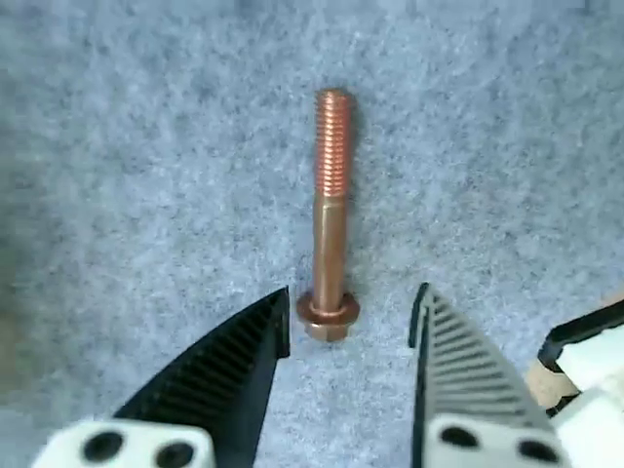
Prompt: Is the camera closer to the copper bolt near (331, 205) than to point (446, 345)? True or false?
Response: false

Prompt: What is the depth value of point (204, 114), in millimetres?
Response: 110 millimetres

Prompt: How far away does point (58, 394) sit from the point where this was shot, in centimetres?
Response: 14.9 centimetres

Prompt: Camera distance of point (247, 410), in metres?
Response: 0.090 metres

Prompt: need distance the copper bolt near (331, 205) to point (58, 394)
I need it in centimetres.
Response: 11.4 centimetres

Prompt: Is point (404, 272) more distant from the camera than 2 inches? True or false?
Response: true

